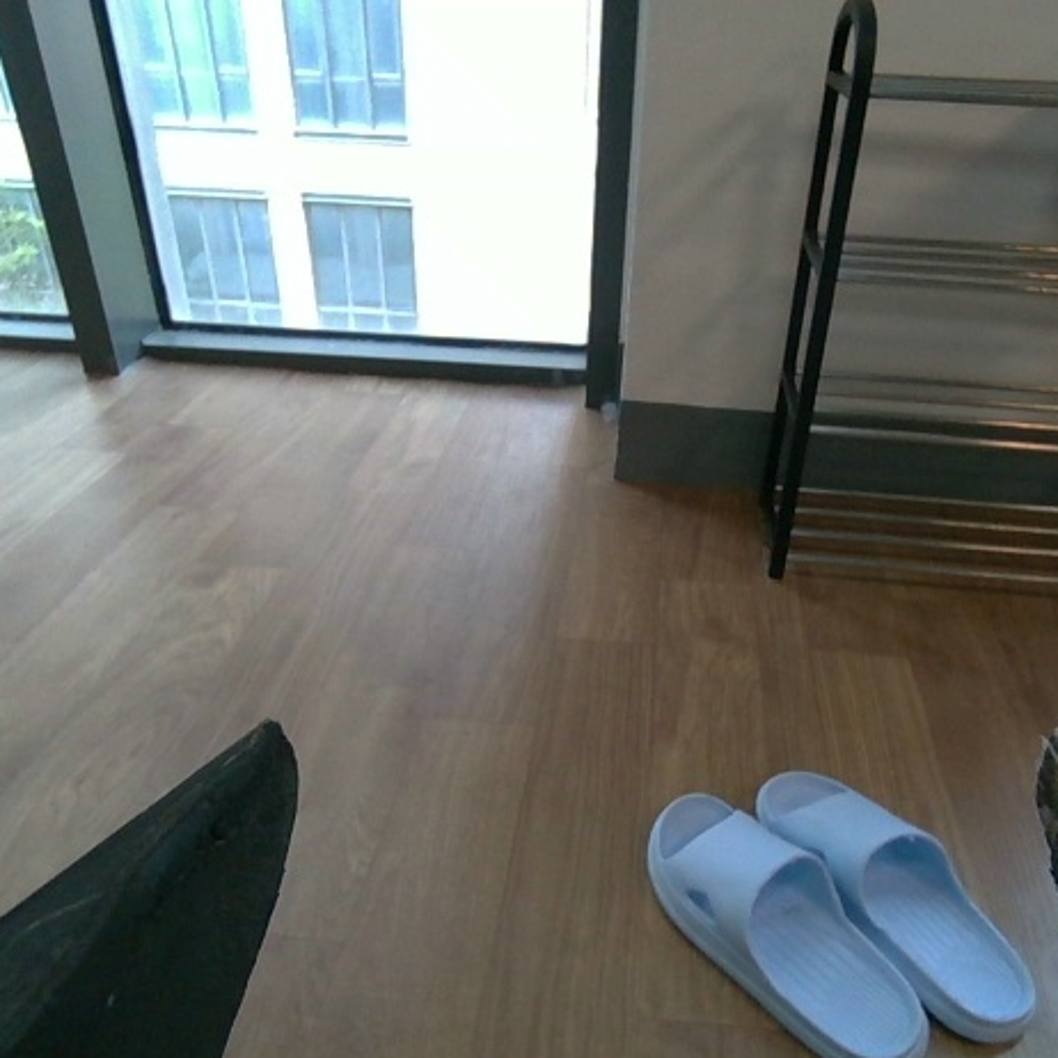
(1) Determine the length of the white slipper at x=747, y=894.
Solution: 9.6 inches.
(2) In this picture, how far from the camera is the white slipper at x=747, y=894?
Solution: 25.4 inches.
